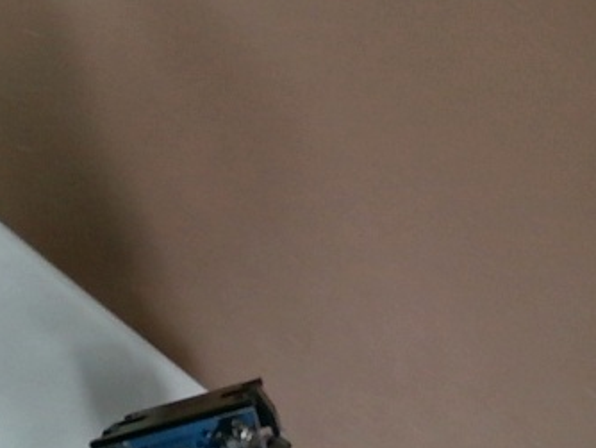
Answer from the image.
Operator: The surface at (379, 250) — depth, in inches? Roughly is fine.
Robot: 15 inches
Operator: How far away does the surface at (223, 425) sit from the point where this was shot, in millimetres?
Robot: 128 millimetres
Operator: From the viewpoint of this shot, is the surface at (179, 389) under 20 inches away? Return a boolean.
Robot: true
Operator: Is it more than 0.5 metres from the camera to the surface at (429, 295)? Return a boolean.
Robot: false
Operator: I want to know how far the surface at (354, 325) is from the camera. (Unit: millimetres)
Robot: 369 millimetres
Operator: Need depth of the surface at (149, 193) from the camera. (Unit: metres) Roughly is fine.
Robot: 0.37 metres
